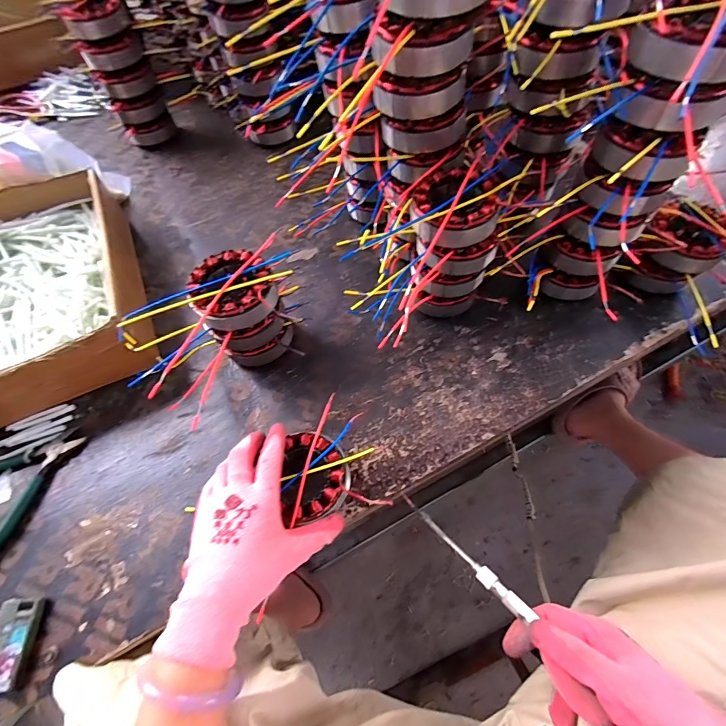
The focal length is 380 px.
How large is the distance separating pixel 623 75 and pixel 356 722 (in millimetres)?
650

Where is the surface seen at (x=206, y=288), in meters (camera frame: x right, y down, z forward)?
(-0.161, -0.077, 0.397)

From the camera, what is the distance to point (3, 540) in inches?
15.08

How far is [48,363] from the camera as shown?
15.56 inches

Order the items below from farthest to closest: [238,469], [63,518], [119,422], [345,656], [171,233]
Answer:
[345,656]
[171,233]
[119,422]
[63,518]
[238,469]

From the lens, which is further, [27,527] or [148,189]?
[148,189]

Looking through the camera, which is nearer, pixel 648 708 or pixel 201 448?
pixel 648 708

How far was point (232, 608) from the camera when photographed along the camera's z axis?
26.7 cm

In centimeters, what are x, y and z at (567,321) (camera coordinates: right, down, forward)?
(25.3, -5.0, 45.5)

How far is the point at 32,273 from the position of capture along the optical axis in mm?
504

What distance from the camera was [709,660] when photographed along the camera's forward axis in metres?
0.347

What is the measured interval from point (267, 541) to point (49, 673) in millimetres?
232

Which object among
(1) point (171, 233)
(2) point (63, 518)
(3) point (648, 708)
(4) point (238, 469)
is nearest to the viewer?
(3) point (648, 708)

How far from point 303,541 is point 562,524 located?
0.741 meters

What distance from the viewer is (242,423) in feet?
1.414

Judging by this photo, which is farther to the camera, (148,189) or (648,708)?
(148,189)

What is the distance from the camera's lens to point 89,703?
298 millimetres

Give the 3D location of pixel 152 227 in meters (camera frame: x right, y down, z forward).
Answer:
(-0.331, -0.212, 0.611)

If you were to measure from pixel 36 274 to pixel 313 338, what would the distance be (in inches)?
14.38

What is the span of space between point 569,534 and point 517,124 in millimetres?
811

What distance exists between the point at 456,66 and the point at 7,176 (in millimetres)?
596

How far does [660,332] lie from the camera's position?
434 mm

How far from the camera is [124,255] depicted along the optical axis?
501 millimetres
